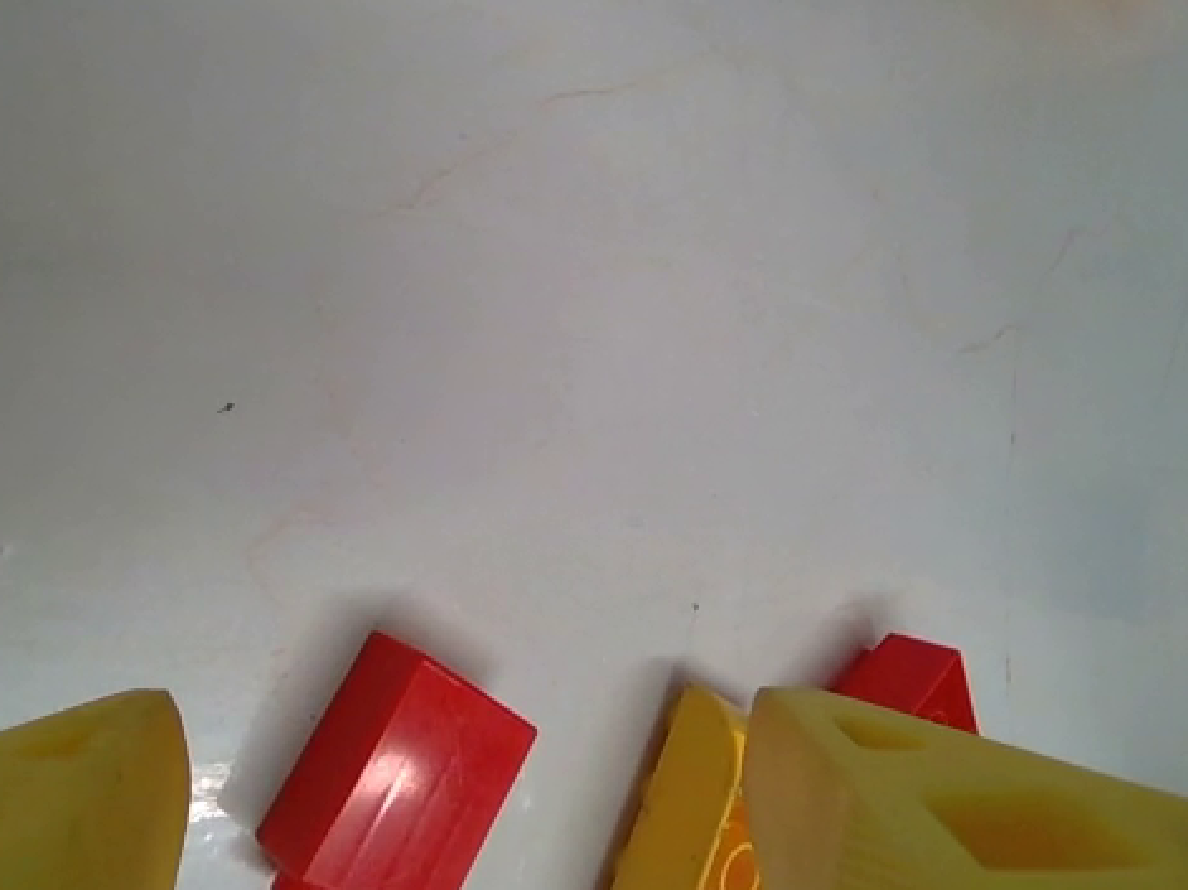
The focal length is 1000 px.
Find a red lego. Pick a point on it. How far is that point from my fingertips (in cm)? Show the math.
Where the fingertips would meet: at (464, 740), depth ≈ 9.4 cm
Red lego: at (382, 815), depth ≈ 15.5 cm
Forward = object depth − fingertip depth = 15.5 − 9.4 = 6.1 cm
Right of the fingertips ≈ -1.2 cm
Down from the fingertips ≈ 3.5 cm
Distance = √(forward² + right² + down²) = √(6.1² + (-1.2)² + 3.5²) = 7.1 cm
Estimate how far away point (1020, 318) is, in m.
0.309
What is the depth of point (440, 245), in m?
0.176
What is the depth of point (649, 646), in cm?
21.3
